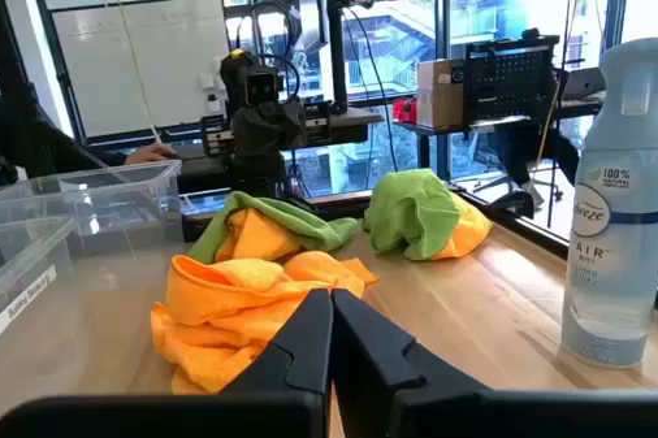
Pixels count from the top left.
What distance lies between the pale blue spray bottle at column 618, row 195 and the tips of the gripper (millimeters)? 287 mm.
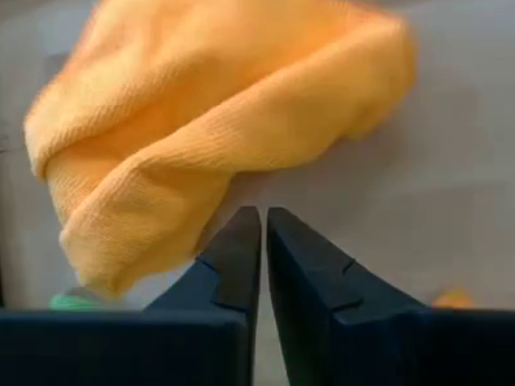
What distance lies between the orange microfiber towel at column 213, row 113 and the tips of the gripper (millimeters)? 72 mm.
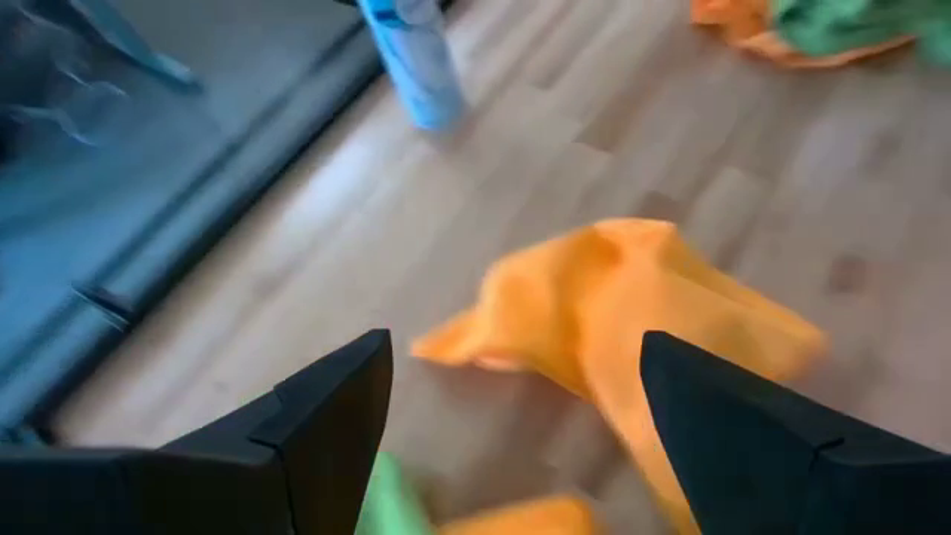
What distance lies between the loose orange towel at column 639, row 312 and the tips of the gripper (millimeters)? 209 mm.
